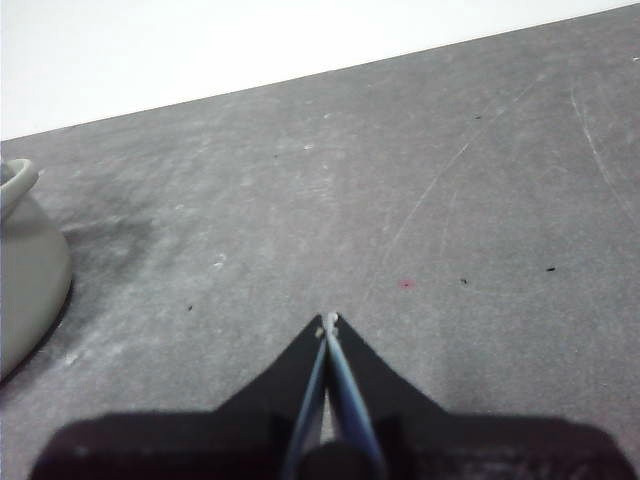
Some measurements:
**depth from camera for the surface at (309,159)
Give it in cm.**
approx. 48.7 cm

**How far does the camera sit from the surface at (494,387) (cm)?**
approx. 22.8 cm

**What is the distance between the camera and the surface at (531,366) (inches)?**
approx. 9.1 in

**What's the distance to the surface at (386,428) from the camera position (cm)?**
approx. 6.6 cm

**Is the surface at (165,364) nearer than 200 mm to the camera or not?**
no

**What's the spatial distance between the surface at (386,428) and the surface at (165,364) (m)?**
approx. 0.259 m

